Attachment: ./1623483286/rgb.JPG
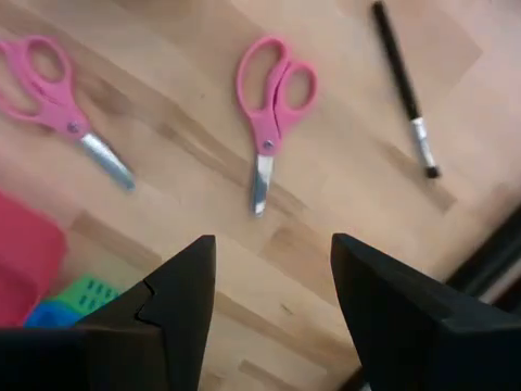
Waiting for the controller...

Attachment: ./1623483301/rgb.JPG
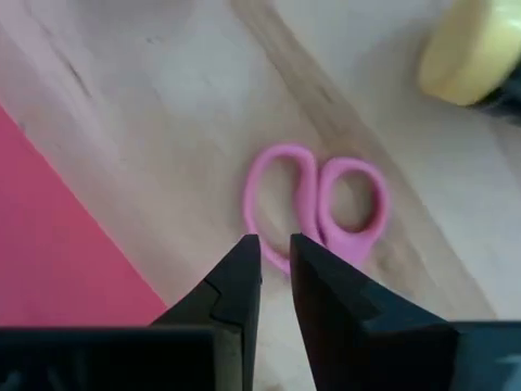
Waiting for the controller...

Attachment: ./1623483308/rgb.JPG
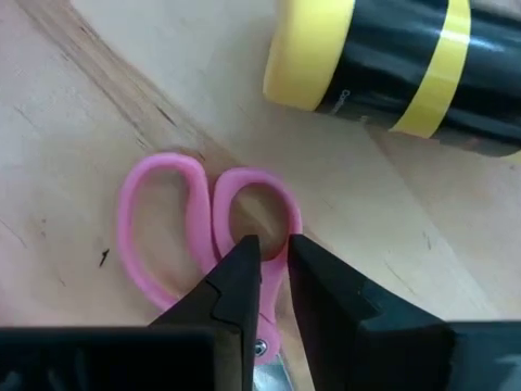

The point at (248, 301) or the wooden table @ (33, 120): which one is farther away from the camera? the wooden table @ (33, 120)
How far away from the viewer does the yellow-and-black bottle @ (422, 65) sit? 7.6cm
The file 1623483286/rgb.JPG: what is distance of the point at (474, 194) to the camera 29.1cm
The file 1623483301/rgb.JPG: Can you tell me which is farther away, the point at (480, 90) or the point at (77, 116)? the point at (77, 116)
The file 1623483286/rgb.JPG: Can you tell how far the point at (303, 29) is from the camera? 23.5cm
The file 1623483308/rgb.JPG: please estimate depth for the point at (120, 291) 12.0cm
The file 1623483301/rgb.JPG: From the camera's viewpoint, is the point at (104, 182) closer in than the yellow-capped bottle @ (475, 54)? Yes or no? no
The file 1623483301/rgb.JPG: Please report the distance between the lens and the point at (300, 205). 14.5cm
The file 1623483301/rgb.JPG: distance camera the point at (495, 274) 15.2cm
